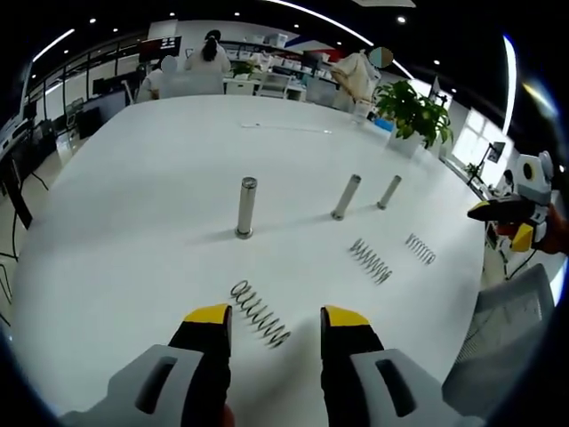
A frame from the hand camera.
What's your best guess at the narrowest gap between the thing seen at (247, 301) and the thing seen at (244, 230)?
~4.4 cm
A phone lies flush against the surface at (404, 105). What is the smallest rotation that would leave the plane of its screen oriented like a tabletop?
~82°
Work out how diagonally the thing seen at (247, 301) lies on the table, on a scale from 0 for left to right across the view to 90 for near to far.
~48°
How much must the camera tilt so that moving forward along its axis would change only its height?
~50°
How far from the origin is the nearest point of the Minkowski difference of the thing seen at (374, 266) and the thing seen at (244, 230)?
~10.4 cm
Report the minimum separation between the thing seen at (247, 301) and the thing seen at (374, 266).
~10.5 cm
